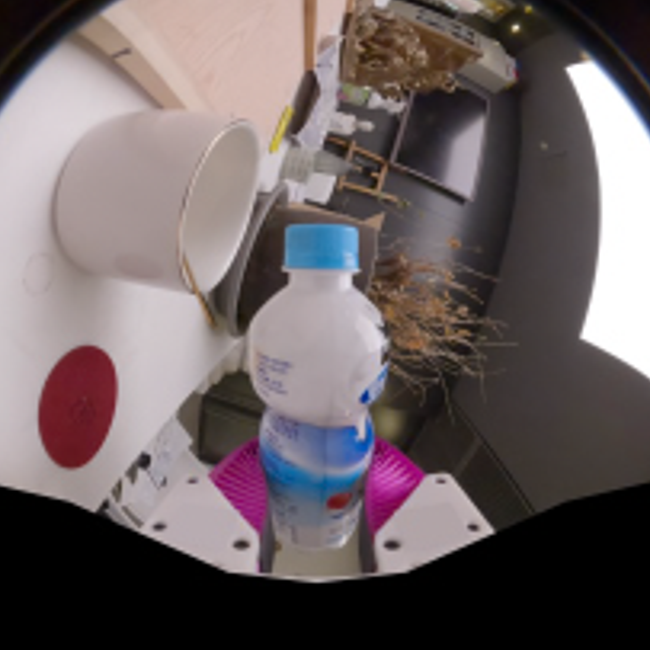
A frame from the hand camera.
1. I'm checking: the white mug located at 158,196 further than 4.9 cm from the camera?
Yep
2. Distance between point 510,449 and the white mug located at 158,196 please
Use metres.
2.500 m
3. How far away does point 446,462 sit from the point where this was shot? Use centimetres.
246.9 cm
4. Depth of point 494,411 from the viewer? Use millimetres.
2104 mm
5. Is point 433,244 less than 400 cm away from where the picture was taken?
Yep
